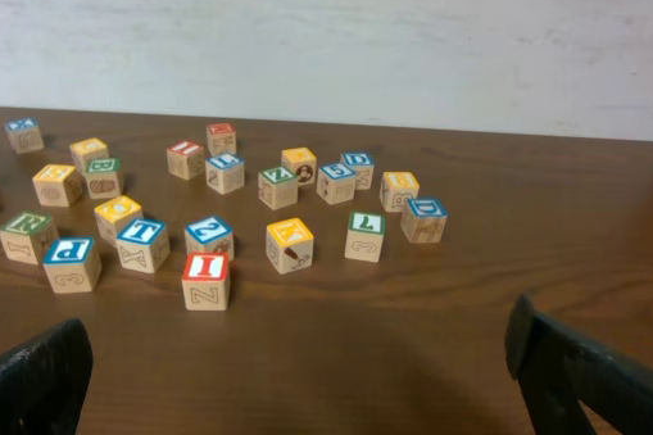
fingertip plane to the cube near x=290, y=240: 215 mm
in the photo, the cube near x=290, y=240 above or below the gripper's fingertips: above
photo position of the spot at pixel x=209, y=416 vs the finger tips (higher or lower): lower
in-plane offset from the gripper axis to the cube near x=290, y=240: 4 mm to the left, 93 mm down
